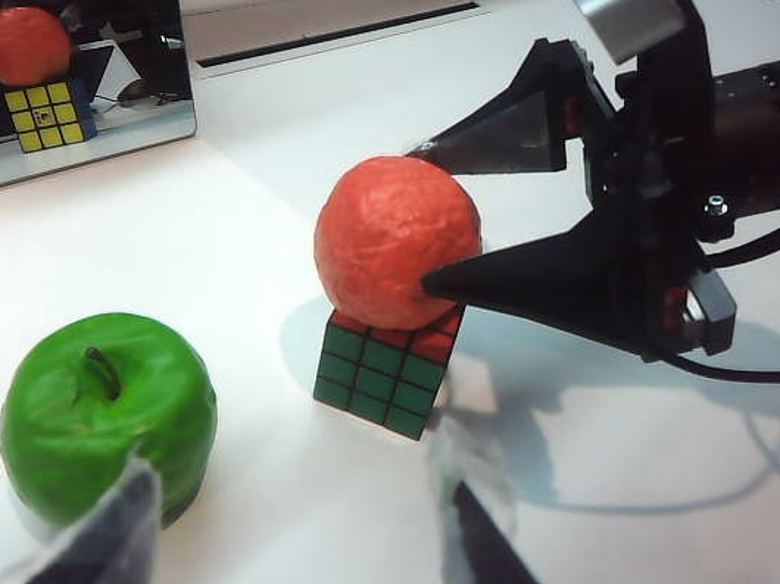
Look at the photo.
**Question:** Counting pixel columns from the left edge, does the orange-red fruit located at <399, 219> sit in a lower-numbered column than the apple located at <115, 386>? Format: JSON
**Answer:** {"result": "no"}

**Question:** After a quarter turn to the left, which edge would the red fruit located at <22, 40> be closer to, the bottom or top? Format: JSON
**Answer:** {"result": "bottom"}

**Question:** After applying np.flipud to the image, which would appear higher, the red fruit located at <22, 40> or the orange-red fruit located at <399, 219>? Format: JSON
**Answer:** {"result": "the orange-red fruit"}

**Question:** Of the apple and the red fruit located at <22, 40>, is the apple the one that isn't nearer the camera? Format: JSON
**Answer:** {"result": "no"}

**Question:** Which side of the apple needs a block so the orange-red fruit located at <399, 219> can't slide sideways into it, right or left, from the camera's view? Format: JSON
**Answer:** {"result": "right"}

